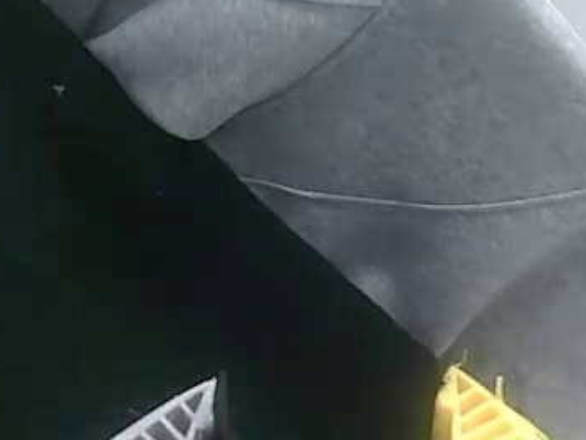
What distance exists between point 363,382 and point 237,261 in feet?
0.334

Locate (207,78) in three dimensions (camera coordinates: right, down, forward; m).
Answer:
(-0.046, -0.075, 0.415)

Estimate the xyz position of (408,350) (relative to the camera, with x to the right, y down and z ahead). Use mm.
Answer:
(77, 86, 501)

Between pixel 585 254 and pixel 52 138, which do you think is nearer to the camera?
pixel 52 138

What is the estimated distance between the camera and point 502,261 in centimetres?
46.4

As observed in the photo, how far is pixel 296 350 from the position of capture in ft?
1.364

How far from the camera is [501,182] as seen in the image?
0.423m

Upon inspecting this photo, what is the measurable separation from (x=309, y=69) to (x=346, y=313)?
0.157m

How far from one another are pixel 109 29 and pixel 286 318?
0.637ft

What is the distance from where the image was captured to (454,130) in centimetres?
40.4

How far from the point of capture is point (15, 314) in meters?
0.307

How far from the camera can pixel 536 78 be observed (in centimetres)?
36.9

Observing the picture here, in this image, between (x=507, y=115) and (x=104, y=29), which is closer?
(x=507, y=115)

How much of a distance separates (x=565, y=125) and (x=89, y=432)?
26.9cm

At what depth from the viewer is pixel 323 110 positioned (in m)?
0.426

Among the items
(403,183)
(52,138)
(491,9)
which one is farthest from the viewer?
(403,183)

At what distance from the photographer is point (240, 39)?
39.4 centimetres

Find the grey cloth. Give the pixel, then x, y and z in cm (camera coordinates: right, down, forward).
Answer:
[345,96], at (2.8, -6.6, 41.2)
